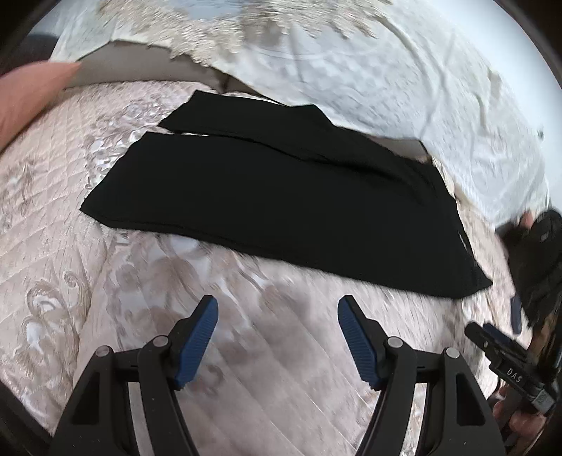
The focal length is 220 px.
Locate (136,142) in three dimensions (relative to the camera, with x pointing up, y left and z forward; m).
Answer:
(0.125, 0.181, 0.213)

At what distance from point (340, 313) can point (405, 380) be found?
63mm

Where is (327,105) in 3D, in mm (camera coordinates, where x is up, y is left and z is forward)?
(292, -107, 390)

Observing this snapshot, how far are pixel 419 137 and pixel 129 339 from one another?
24.97 inches

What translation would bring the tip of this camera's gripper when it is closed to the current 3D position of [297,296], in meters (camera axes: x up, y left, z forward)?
(-0.007, -0.015, 0.027)

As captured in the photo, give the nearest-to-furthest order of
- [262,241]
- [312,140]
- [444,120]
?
[262,241] < [312,140] < [444,120]

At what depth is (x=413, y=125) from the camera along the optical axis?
395 mm

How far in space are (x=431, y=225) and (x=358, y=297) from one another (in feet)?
0.720

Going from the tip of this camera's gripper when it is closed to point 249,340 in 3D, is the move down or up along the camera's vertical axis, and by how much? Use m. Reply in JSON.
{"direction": "down", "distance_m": 0.030}

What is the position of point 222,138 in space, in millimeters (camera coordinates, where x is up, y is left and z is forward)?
(133, 71, 251)

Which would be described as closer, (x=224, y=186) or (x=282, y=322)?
(x=282, y=322)

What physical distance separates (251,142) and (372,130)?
0.331 meters

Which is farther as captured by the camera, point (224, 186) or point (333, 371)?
point (224, 186)

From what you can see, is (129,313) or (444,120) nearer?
(129,313)

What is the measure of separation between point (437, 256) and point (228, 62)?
0.533 meters

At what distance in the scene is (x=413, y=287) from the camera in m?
0.197

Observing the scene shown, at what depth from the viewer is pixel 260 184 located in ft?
0.697

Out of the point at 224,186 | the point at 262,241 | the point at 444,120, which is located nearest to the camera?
the point at 262,241

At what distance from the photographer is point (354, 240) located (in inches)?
8.10

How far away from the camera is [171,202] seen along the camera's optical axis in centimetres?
17.1

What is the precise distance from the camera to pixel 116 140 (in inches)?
8.04

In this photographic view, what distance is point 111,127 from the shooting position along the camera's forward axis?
0.212 m

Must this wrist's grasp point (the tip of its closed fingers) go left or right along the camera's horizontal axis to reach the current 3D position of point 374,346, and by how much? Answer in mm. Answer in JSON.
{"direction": "right", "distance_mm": 38}

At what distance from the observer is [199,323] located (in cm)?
8.8

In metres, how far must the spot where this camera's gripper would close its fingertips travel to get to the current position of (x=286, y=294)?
0.028

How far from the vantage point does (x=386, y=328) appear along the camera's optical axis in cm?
16.2

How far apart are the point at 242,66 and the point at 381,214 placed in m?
0.409
